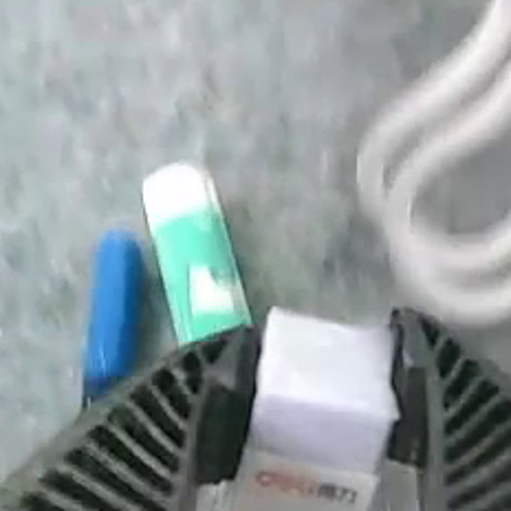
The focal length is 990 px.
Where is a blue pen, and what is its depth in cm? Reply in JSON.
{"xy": [117, 291], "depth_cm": 26.3}
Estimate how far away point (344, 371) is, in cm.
12.6
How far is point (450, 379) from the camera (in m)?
0.119
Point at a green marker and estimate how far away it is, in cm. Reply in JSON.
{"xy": [194, 258], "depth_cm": 25.8}
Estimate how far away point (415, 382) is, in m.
0.120
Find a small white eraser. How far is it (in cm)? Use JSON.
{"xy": [327, 408], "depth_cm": 12.0}
